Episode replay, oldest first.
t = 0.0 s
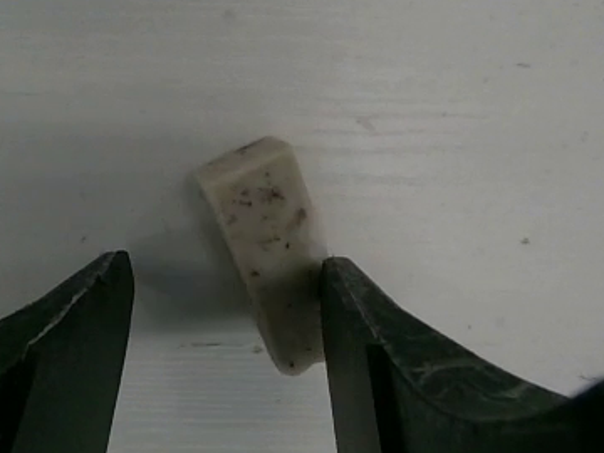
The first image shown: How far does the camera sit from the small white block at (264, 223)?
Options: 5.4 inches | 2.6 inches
5.4 inches
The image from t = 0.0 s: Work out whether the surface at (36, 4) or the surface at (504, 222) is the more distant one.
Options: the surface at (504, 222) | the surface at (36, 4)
the surface at (504, 222)
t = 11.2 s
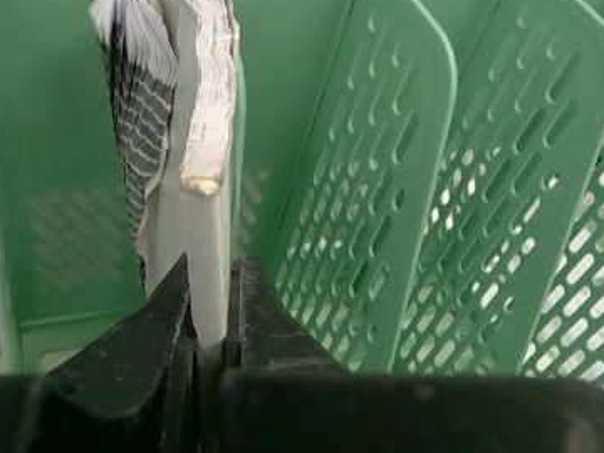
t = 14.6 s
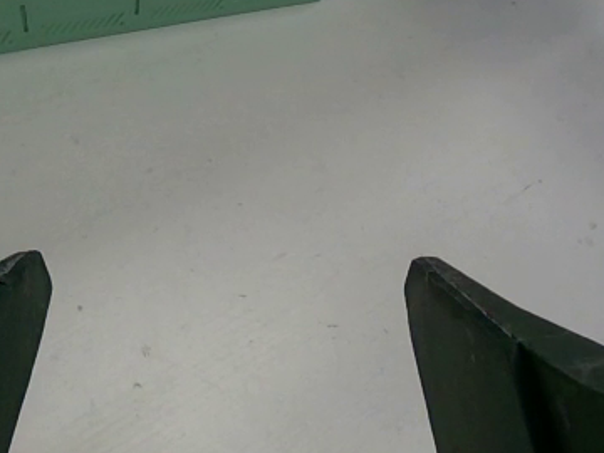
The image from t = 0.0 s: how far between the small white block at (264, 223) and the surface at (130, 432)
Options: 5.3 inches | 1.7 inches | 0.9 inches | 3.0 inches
3.0 inches
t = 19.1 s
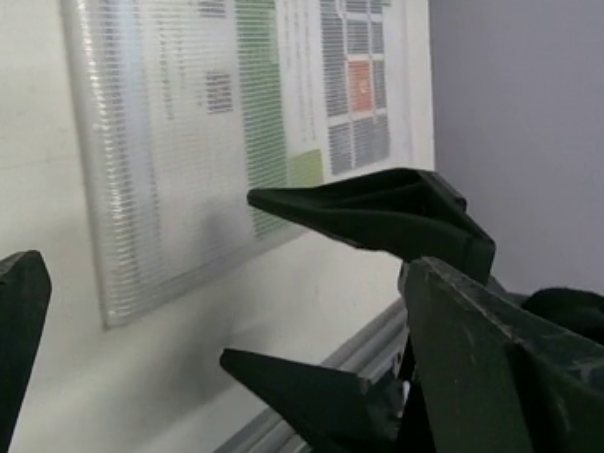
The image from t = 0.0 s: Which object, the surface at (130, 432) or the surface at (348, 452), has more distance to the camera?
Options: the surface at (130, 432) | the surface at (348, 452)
the surface at (130, 432)
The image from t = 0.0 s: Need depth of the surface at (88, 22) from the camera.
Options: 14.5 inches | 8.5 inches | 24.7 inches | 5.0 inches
5.0 inches
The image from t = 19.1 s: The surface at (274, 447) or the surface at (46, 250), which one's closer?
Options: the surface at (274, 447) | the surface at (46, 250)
the surface at (46, 250)
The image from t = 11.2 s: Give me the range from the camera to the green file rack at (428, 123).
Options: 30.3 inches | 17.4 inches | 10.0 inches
10.0 inches
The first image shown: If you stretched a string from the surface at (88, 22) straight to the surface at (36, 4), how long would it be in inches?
0.4 inches.
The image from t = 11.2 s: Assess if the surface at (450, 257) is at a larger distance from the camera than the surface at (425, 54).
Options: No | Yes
Yes
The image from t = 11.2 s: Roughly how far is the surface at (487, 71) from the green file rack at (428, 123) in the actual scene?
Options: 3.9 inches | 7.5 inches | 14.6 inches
3.9 inches
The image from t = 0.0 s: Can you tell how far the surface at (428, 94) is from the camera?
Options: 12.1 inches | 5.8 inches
5.8 inches
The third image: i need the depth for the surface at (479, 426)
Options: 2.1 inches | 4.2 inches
4.2 inches
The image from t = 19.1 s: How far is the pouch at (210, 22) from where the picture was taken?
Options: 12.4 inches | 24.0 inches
12.4 inches
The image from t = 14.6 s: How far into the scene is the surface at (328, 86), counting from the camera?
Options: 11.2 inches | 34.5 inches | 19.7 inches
19.7 inches
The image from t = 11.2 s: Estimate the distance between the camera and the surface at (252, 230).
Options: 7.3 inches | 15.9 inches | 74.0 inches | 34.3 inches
15.9 inches
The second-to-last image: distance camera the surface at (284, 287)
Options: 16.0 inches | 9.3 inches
16.0 inches
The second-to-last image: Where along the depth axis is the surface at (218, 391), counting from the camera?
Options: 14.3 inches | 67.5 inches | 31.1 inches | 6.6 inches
14.3 inches
